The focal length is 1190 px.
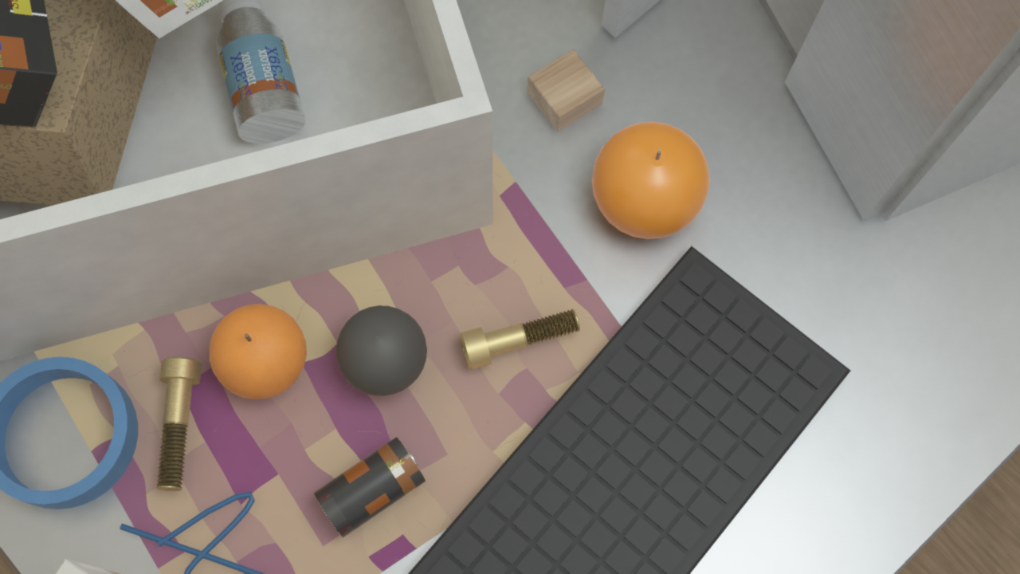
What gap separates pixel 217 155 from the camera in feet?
2.674

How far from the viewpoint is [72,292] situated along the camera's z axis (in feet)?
2.312

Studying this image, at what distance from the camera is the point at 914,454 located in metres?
0.760

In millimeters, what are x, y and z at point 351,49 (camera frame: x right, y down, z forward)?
(-112, -167, 841)

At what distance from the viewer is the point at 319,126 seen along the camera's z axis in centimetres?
82.3

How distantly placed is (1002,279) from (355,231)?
43.0cm

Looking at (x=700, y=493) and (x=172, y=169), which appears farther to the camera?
(x=172, y=169)

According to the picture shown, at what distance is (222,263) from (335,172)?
119 millimetres

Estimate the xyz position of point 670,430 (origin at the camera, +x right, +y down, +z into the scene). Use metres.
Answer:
(0.100, 0.090, 0.746)

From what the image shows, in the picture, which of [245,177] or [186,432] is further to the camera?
[186,432]

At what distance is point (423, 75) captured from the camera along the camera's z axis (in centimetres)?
83.6

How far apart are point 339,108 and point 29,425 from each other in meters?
0.291

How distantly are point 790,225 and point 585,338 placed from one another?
0.162 meters

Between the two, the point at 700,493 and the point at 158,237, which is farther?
the point at 700,493

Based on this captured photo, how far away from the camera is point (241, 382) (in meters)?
0.724

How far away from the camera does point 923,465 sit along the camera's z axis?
2.486 feet

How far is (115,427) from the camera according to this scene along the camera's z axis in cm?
73.5

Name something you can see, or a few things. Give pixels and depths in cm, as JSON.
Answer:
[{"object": "bolt", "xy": [514, 337], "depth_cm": 76.0}, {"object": "bottle", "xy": [257, 73], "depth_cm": 78.4}]
